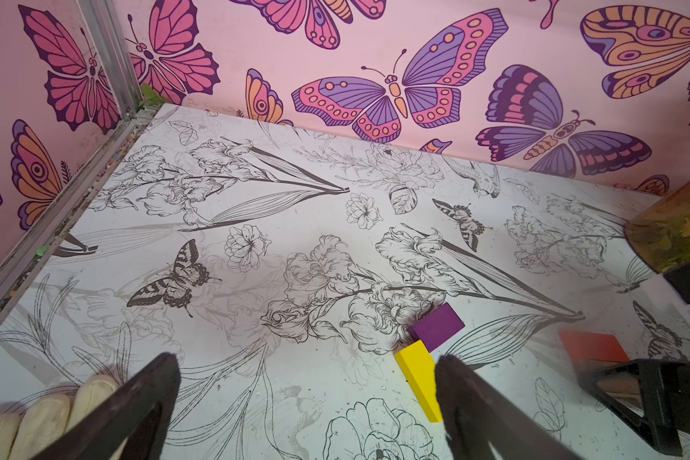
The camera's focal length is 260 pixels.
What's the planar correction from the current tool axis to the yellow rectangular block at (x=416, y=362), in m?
It's 0.109 meters right and 0.152 meters down.
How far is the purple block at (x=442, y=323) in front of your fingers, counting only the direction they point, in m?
About 0.152 meters, forward only.
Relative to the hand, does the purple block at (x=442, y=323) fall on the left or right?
Right for the purple block at (x=442, y=323).
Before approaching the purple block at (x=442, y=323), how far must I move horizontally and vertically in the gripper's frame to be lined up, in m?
The gripper should go 0.150 meters right and 0.141 meters down.
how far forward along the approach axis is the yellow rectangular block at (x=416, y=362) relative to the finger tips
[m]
I'd say 0.114 meters.
